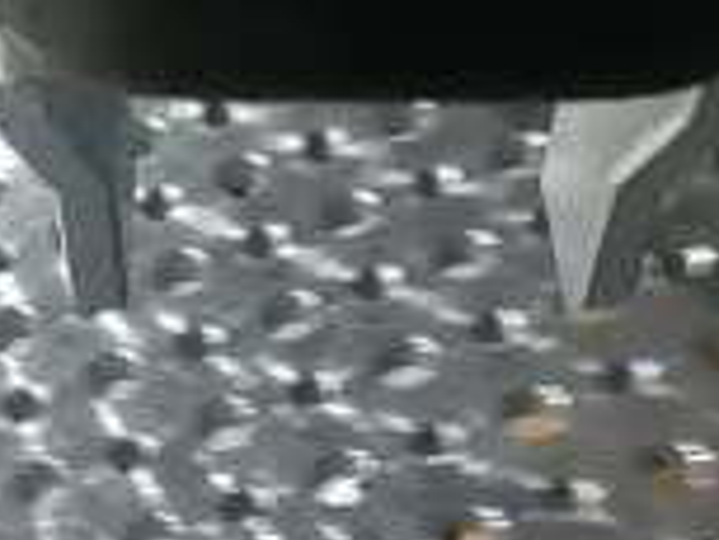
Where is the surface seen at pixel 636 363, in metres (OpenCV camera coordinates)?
(0.039, 0.013, 0.208)

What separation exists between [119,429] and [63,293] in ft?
0.088

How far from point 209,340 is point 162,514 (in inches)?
1.11

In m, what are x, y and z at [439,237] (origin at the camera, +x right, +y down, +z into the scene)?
(0.012, -0.005, 0.222)

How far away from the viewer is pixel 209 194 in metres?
0.232

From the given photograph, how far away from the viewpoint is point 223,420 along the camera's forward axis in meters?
0.211

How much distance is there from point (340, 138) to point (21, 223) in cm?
5.5

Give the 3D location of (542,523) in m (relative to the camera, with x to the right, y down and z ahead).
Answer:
(0.025, 0.034, 0.197)

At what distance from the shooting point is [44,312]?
22.5 centimetres

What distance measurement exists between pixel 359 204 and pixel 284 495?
50mm

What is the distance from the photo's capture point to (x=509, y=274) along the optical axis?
21.7 cm

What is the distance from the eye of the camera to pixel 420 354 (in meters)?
0.213

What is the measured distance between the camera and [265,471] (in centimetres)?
20.6

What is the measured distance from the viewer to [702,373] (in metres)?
0.205

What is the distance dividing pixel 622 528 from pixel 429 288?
45 millimetres

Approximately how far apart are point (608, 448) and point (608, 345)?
0.016 m

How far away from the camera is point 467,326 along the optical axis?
214 millimetres

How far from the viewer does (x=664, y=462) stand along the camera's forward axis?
7.86 inches
